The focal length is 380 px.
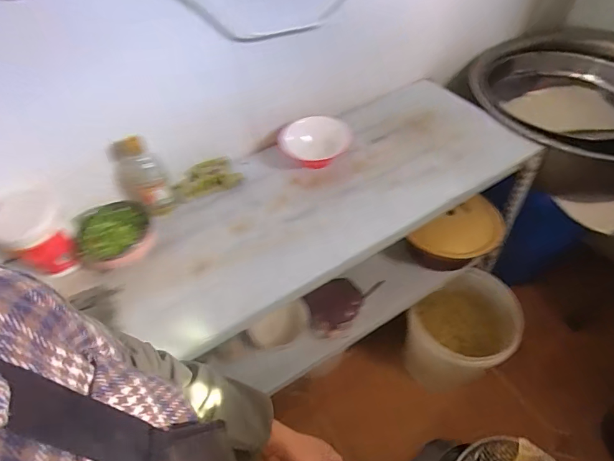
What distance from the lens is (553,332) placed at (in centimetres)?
142.8

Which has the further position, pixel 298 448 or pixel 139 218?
pixel 139 218

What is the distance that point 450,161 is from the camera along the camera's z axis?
936 mm

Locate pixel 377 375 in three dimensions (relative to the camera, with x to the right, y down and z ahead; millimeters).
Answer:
(247, 506, 1334)

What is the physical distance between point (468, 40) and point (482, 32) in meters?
0.049

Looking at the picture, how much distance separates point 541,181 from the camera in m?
1.060

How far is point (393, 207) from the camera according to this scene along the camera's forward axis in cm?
81.5

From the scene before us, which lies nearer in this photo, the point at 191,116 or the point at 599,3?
the point at 191,116

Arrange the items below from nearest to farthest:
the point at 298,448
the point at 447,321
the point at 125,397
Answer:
the point at 125,397
the point at 298,448
the point at 447,321

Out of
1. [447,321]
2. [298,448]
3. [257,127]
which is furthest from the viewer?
[447,321]

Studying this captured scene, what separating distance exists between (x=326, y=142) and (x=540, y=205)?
2.338ft

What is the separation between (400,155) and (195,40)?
0.529m

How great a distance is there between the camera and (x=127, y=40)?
0.772 m

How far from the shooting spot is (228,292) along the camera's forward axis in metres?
0.717

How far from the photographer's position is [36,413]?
0.680 feet

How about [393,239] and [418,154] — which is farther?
[418,154]

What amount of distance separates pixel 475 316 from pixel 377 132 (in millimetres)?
705

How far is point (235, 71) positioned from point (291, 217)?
0.357 metres

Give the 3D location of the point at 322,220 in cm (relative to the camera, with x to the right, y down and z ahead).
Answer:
(3.4, -2.1, 82.0)

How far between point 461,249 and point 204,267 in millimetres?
656

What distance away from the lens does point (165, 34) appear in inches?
28.73

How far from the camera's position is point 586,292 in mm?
1428

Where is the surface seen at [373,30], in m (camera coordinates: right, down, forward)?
(0.193, -0.580, 1.111)
